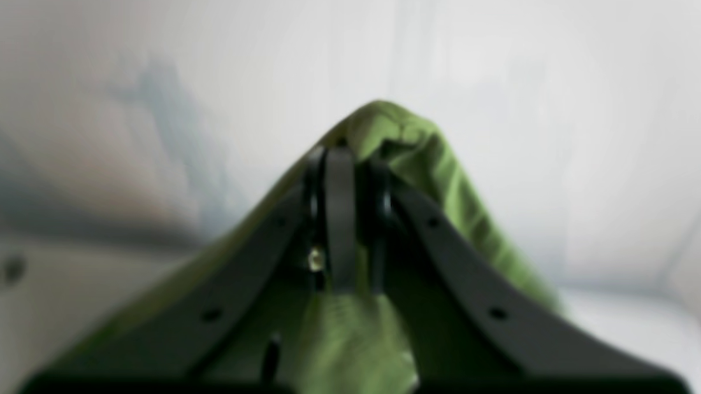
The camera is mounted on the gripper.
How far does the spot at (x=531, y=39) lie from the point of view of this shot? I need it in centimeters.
41.6 centimeters
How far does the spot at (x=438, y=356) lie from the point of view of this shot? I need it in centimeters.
7.2 centimeters
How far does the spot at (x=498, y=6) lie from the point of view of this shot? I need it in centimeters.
40.2 centimeters
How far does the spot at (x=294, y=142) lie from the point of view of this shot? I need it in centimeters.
54.3 centimeters
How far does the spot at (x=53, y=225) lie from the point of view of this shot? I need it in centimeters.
74.5 centimeters
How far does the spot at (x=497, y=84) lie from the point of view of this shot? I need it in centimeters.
44.9 centimeters
